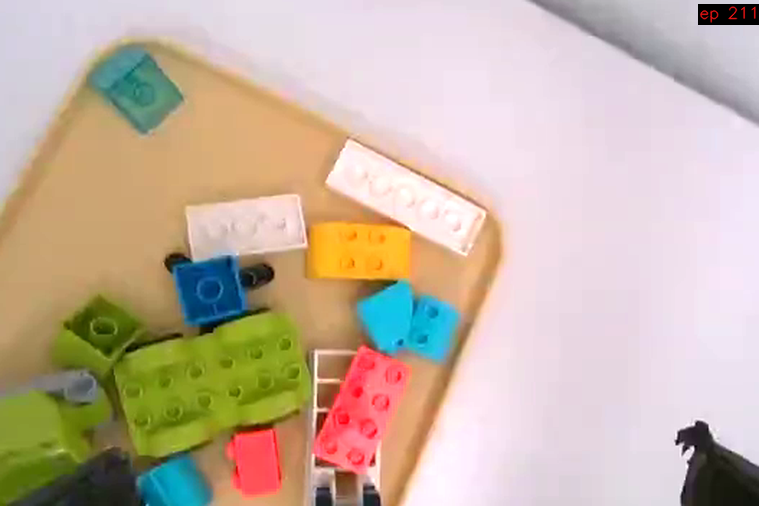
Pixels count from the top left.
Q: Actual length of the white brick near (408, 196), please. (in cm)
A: about 9.6 cm
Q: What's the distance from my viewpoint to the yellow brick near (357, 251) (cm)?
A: about 32.6 cm
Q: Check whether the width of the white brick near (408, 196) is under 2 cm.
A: no
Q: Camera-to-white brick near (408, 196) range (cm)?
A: about 34.1 cm
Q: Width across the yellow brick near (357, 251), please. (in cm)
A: about 3.3 cm
